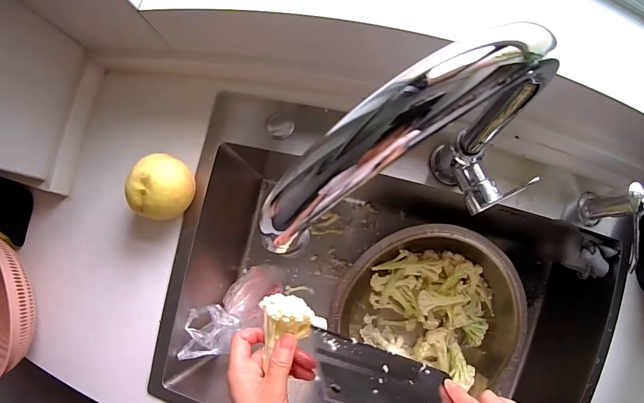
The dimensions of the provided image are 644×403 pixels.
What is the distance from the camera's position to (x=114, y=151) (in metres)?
0.514

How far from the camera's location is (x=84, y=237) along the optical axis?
51.4cm

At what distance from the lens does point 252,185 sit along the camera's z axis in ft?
2.251

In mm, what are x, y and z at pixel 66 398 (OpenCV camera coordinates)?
(-745, 599, 833)

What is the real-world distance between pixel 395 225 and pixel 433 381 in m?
0.342

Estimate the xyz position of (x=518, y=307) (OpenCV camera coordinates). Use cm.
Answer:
(32.7, 16.6, 54.2)

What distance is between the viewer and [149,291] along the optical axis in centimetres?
48.7

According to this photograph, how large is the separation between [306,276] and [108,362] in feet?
1.234

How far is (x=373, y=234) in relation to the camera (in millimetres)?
683

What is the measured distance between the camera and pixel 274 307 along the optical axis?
0.349 m

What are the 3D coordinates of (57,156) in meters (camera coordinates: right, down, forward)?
(-0.406, -0.074, 0.482)

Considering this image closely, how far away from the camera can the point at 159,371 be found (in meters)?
0.466

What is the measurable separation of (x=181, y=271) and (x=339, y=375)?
0.292 meters

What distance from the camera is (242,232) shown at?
0.691 m

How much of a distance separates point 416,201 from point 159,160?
1.469 ft

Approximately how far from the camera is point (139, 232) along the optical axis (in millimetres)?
495
